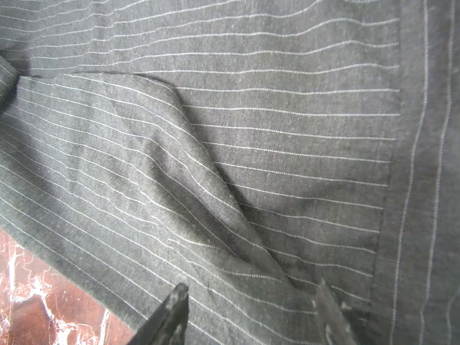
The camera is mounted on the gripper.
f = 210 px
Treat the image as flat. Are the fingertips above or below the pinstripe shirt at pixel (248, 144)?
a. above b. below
b
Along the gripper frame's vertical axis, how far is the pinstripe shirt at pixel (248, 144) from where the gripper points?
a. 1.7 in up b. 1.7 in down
a
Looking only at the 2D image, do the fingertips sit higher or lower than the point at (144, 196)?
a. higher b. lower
b
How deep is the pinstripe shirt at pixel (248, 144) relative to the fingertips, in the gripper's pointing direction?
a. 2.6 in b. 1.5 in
a
